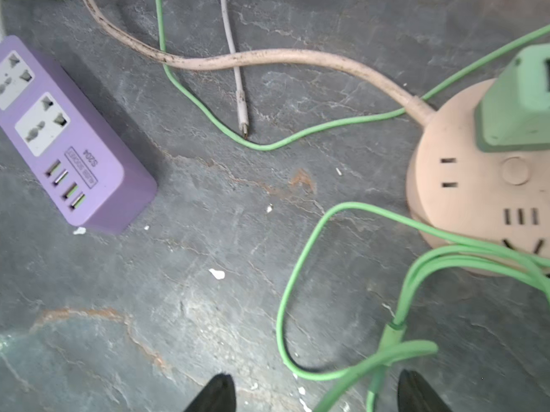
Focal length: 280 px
If the camera were pointing due south, would the round beige socket seen at column 518, row 202 be west or east of the purple power strip seen at column 61, row 136?
=> West
To drag the round beige socket seen at column 518, row 202 away from the purple power strip seen at column 61, row 136, should I pull it rightward in the picture?
=> Yes
With x increasing rightward, is the step dx from the green plug seen at column 548, row 93 to the image centre positive?
=> No
To make 'the green plug seen at column 548, row 93 is ___ the camera than the purple power strip seen at column 61, row 136' true, which would you put in the blank, closer to or farther from?
=> Closer to
If you cropped rows off the bottom of the photo one at a time, which of the green plug seen at column 548, row 93 or the round beige socket seen at column 518, row 202 would disappear first?
=> The round beige socket
